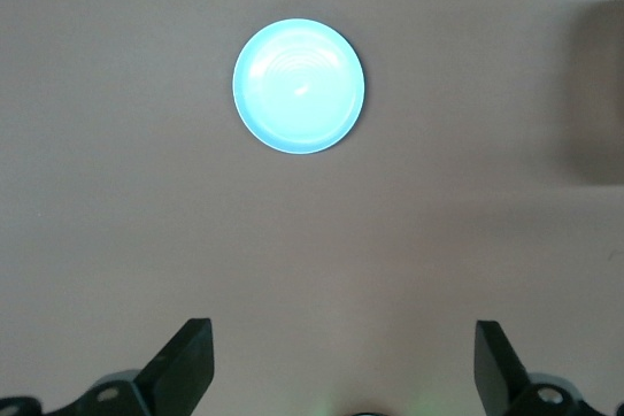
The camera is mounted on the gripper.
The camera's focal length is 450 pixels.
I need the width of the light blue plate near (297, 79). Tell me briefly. 7.2 inches wide.
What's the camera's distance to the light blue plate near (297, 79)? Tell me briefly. Roughly 24.5 inches.
